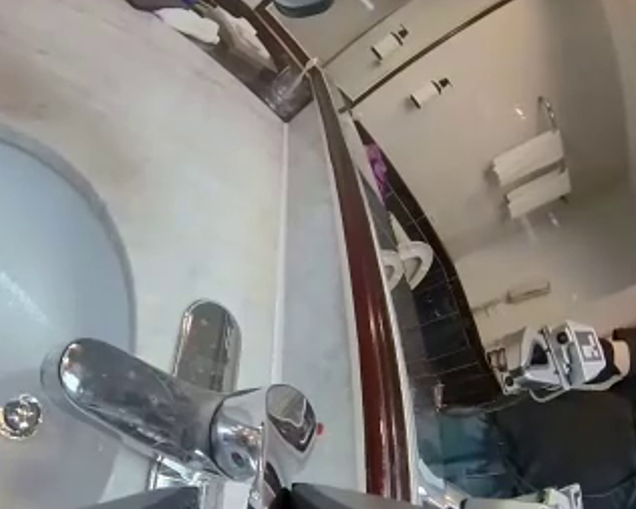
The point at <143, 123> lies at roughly 33.8 cm from the camera.
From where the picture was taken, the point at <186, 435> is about 12.3 cm away.
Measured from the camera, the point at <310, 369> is 28.4 cm away.
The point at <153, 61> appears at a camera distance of 43.8 cm.
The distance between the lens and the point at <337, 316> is 30.5 cm.
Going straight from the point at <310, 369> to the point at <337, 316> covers 5.9 cm.
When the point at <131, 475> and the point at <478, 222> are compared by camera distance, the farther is the point at <478, 222>.
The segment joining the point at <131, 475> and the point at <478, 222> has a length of 188.4 cm.
